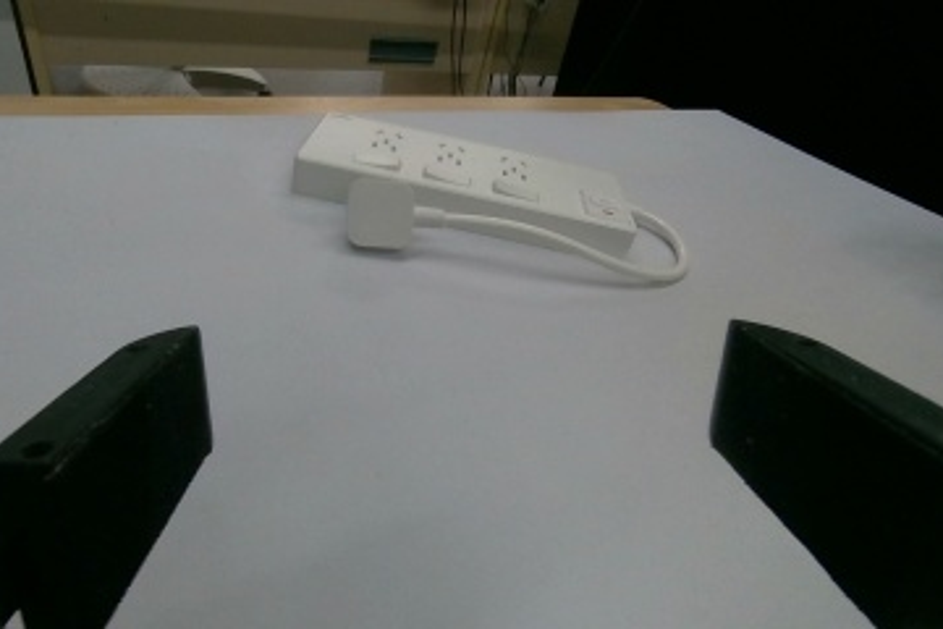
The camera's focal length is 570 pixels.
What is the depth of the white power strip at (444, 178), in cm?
35.4
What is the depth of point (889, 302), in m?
0.38
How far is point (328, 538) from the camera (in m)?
0.18
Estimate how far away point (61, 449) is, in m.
0.06
